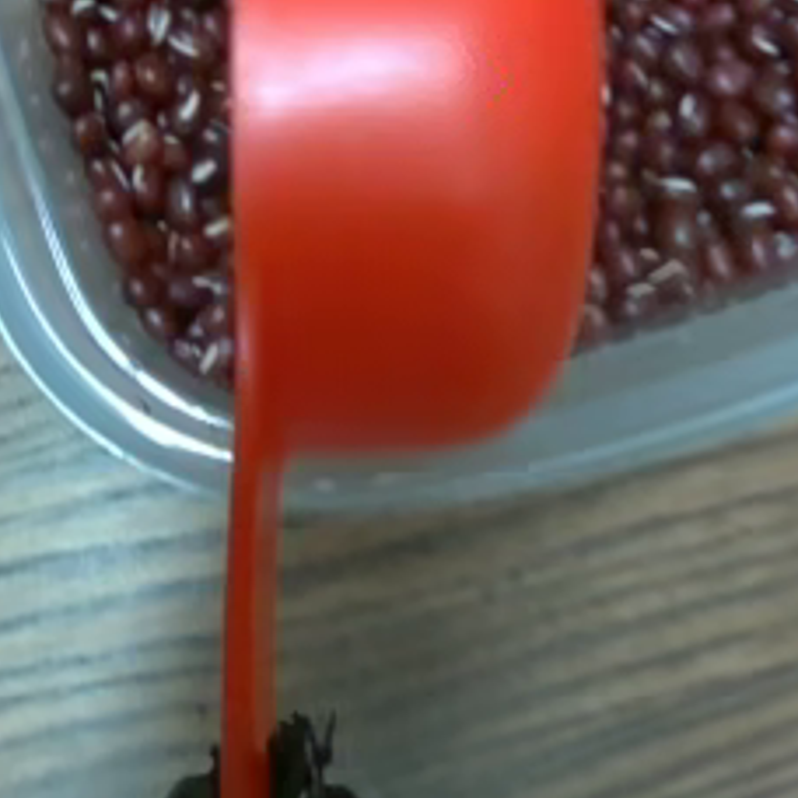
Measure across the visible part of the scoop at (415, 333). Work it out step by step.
Real span ~ 2.9 cm
Edge pixels: (241, 330), (573, 336)
Span in pixels = sqrt((573 - 241)**2 + (336 - 330)**2) = 332 px
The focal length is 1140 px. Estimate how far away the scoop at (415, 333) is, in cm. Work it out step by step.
Depth = focal length * real span / span in pixels = 1140 * 2.9 / 332 = 10.0 cm
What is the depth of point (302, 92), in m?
0.088
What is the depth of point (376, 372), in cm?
9.6
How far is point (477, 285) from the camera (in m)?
0.092
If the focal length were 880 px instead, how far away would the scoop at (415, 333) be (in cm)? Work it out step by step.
Depth = focal length * real span / span in pixels = 880 * 2.9 / 332 = 7.7 cm
